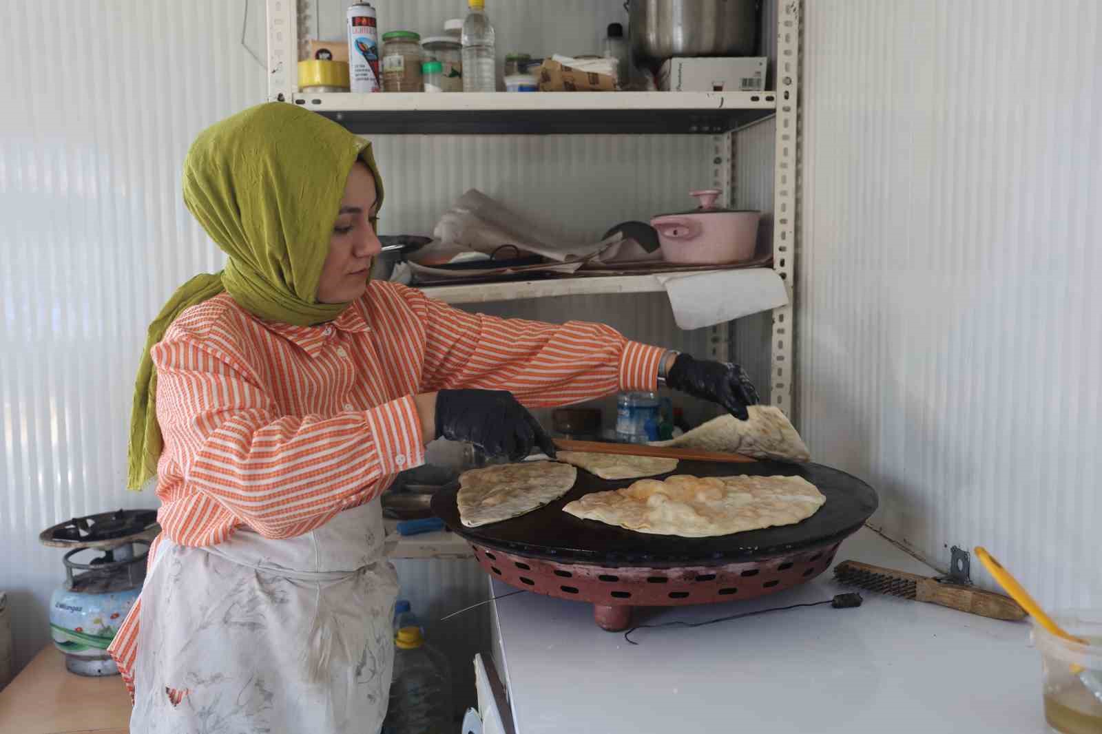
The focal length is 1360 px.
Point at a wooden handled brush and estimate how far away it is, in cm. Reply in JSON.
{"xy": [927, 590], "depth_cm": 180.8}
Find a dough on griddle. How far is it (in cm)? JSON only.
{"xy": [702, 505], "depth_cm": 183.7}
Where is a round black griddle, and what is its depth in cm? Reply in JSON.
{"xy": [670, 550], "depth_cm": 166.7}
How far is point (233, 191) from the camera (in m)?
1.86
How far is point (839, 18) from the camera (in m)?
2.20
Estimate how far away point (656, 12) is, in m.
2.43
